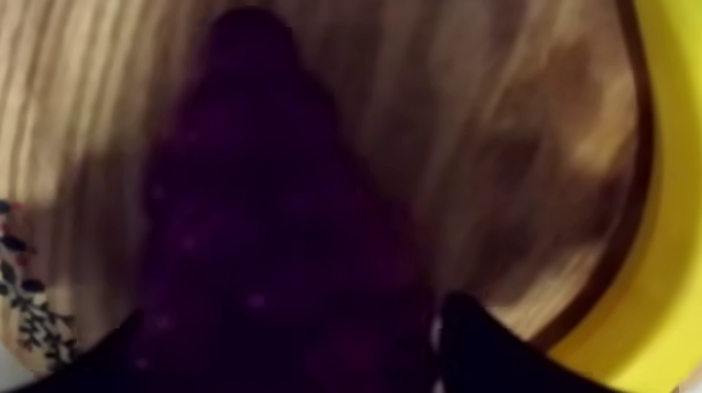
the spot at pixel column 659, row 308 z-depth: 10 cm.
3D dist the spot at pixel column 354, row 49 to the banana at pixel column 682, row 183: 7 cm.
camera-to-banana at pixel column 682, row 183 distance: 9 cm.
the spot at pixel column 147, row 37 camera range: 9 cm.
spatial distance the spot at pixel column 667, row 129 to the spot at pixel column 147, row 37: 10 cm.
